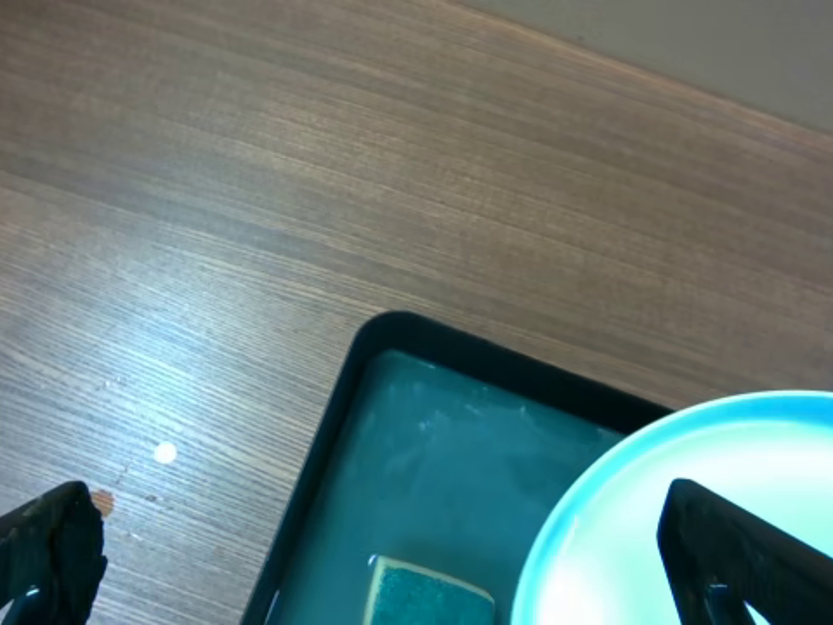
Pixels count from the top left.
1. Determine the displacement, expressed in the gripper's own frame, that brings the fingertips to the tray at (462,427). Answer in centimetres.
Right: 4.5 cm, down: 12.0 cm, forward: 18.0 cm
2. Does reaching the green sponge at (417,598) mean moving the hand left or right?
Right
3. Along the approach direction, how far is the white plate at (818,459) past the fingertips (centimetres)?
8.2 cm
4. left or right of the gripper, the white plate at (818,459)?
Right
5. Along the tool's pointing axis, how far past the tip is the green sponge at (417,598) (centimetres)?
9.8 cm
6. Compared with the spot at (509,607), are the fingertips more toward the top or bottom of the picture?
Top
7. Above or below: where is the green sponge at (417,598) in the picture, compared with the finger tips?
Below
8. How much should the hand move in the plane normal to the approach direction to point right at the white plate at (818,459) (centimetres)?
Right: 15.3 cm, down: 5.9 cm
